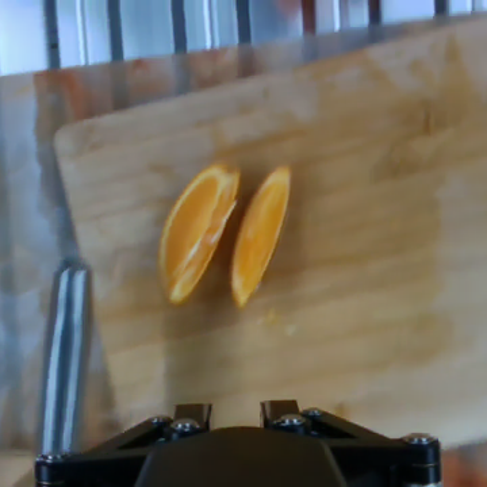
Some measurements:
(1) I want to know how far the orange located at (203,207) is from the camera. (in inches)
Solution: Approximately 13.4 inches.
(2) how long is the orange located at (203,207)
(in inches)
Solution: Maybe 3.0 inches.
